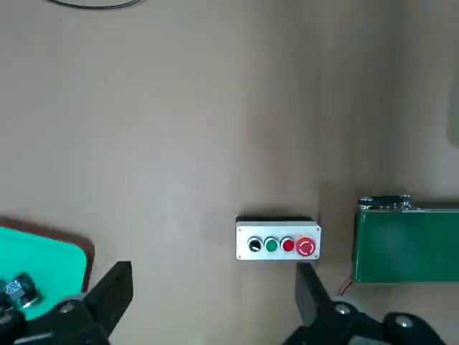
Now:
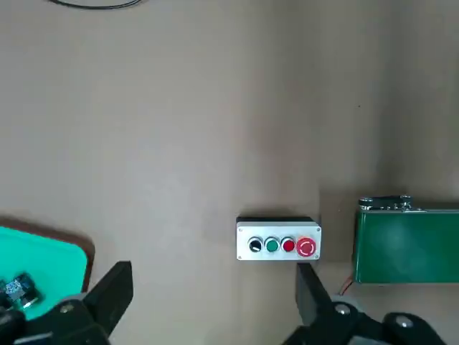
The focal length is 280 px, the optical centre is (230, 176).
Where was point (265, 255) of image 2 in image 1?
[265, 255]
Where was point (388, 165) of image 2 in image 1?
[387, 165]
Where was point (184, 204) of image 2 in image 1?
[184, 204]
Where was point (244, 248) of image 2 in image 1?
[243, 248]
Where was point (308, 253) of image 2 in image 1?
[308, 252]
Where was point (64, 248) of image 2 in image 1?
[63, 248]
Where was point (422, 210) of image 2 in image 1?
[421, 210]
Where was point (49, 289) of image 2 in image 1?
[49, 289]
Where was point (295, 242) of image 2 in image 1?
[294, 242]
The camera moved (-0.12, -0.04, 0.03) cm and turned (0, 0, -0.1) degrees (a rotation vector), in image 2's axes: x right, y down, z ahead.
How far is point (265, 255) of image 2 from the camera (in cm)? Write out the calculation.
Match in image 1: (265, 255)
Lens distortion: small
Corrected for the turn = (265, 255) rotated by (0, 0, 0.1) degrees = (265, 255)
Parallax in x = 265 − 265 = 0 px, too small to triangulate
Depth ≈ 55.6 cm
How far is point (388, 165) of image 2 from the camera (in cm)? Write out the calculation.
Match in image 1: (387, 165)
Lens distortion: small
Corrected for the turn = (387, 165) rotated by (0, 0, 0.1) degrees = (387, 165)
Parallax in x = 387 − 388 = -1 px, too small to triangulate
Depth ≈ 60.8 cm
